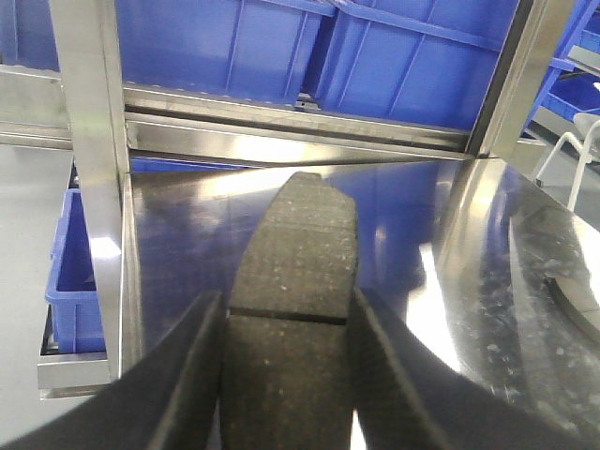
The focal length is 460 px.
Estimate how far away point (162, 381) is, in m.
0.076
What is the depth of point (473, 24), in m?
0.751
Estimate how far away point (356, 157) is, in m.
0.734
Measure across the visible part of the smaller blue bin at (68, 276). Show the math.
Actual size ~ 27.0 cm
Endpoints: (59, 220), (81, 352)
Apparent size = sqrt((81 - 59)**2 + (352 - 220)**2) = 134 px
